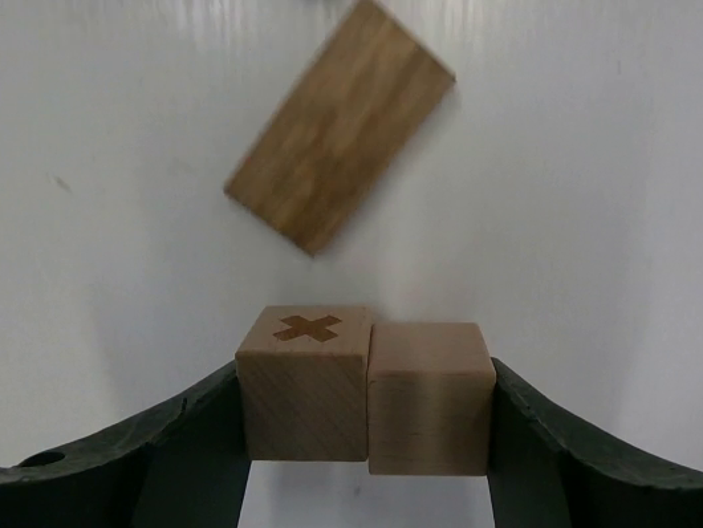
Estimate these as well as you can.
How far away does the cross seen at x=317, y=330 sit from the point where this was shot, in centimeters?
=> 13.1
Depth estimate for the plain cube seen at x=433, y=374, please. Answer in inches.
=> 4.8
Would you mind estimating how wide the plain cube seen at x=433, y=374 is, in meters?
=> 0.029
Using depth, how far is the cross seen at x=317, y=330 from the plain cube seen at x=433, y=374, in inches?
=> 1.2
